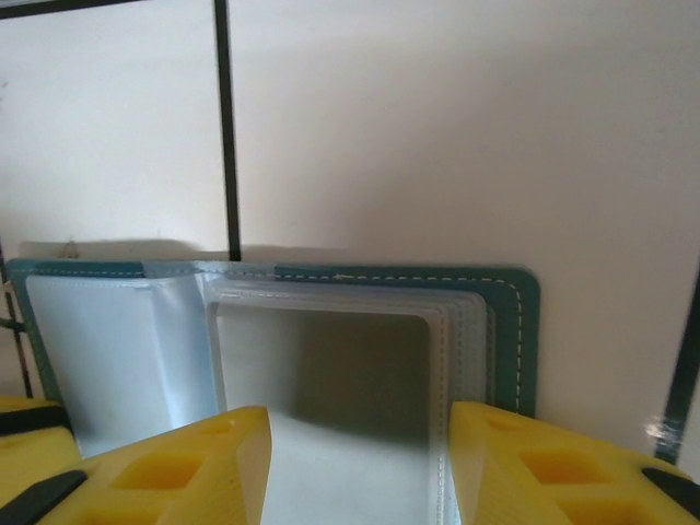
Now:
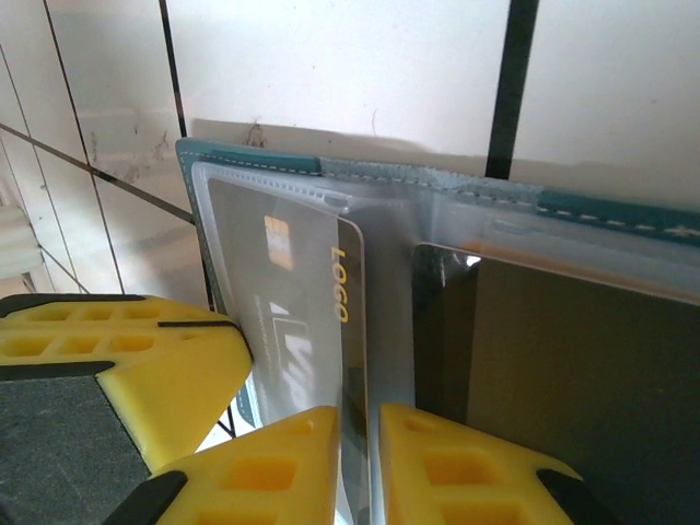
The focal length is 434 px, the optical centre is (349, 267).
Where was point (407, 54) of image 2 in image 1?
[173, 194]
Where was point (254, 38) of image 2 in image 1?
[63, 181]
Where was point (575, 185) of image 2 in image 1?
[274, 262]
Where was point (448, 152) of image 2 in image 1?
[208, 250]
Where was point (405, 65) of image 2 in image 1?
[173, 200]
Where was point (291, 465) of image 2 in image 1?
on the gripper
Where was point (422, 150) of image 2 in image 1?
[192, 250]
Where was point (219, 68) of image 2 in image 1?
[33, 201]
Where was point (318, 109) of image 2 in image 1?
[119, 229]
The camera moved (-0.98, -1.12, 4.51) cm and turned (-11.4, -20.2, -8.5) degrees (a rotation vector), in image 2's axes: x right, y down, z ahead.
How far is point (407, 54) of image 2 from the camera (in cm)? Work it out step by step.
Same point in image 1: (173, 194)
Lens distortion: small
Corrected for the turn = (173, 194) rotated by (11.4, 20.2, 8.5) degrees = (348, 95)
Parallax in x = 348 - 407 = -59 px
Pixels from centre = 348 - 349 = -1 px
Depth = (focal length · move right - pixels from centre · move ahead) / parallax = (434 · (-0.98) - (-1) · 4.51) / (-59) = (-425.32 - (-4.51)) / (-59) = -420.81 / (-59) = 7.1 cm
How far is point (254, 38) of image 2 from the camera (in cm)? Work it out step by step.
Same point in image 1: (63, 181)
Lens distortion: small
Corrected for the turn = (63, 181) rotated by (11.4, 20.2, 8.5) degrees = (256, 77)
Parallax in y = 77 - 38 = 39 px
Pixels from centre = 77 - 267 = -190 px
Depth = (focal length · move down - pixels from centre · move ahead) / parallax = (434 · (-1.12) - (-190) · 4.51) / 39 = (-486.08 - (-856.9)) / 39 = 370.82 / 39 = 9.5 cm
